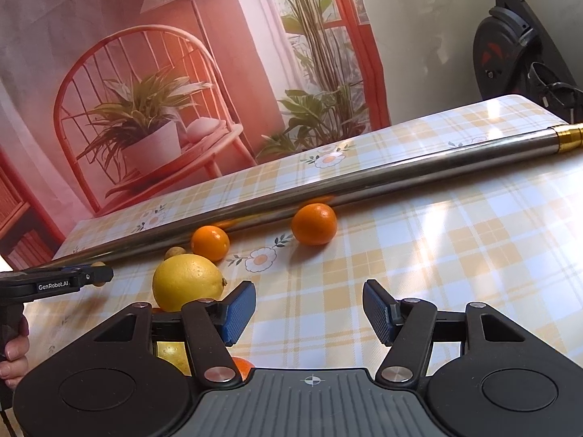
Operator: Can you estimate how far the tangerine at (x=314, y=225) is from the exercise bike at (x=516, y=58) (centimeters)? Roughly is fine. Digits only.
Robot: 95
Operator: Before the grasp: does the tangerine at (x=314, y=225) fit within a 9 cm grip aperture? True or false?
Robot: True.
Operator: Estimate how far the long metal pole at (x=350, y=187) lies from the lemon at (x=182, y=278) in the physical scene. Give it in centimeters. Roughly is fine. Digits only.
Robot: 17
